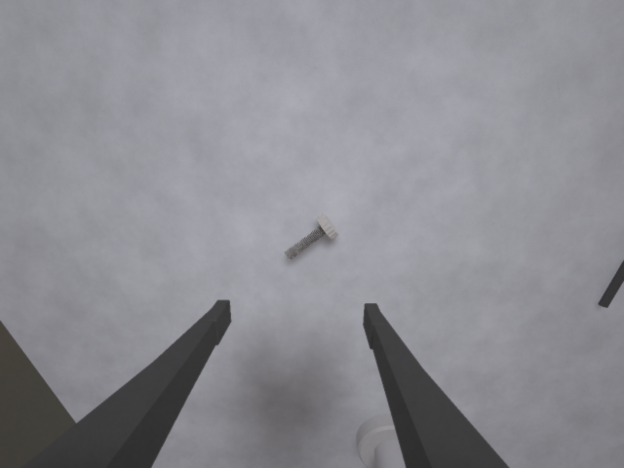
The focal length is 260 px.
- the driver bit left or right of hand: right
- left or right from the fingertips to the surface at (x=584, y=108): right
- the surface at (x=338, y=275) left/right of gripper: right
